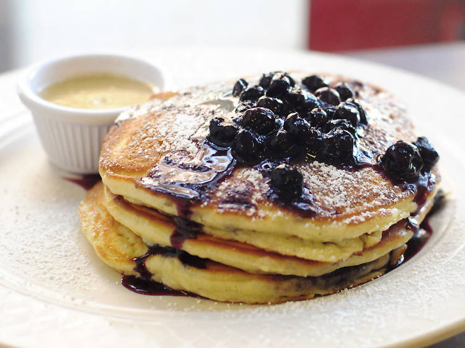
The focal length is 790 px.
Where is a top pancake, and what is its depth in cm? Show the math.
Location: (245, 189)
Opposite edges: (101, 152), (434, 187)
Apparent span = √((434 − 101)² + (187 − 152)²) = 335 px
Actual span ≈ 12.3 cm
Depth = focal length × actual span ÷ apparent span = 790 × 12.3 ÷ 335 = 29.0 cm
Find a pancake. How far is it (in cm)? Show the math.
Location: (260, 188)
Opposite edges: (82, 205), (436, 171)
Apparent span = √((436 − 82)² + (205 − 171)²) = 356 px
Actual span ≈ 13.2 cm
Depth = focal length × actual span ÷ apparent span = 790 × 13.2 ÷ 356 = 29.3 cm
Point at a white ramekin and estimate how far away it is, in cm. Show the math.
Location: (75, 122)
Opposite edges: (42, 142), (135, 57)
Apparent span = √((135 − 42)² + (142 − 57)²) = 126 px
Actual span ≈ 5.9 cm
Depth = focal length × actual span ÷ apparent span = 790 × 5.9 ÷ 126 = 37.0 cm
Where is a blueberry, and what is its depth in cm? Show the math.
Location: (402, 161)
Opposite edges: (386, 150), (419, 173)
Apparent span = √((419 − 386)² + (173 − 150)²) = 40 px
Actual span ≈ 1.5 cm
Depth = focal length × actual span ÷ apparent span = 790 × 1.5 ÷ 40 = 29.6 cm
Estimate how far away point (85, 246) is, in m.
0.314
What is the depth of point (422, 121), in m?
0.409
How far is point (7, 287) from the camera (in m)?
0.284
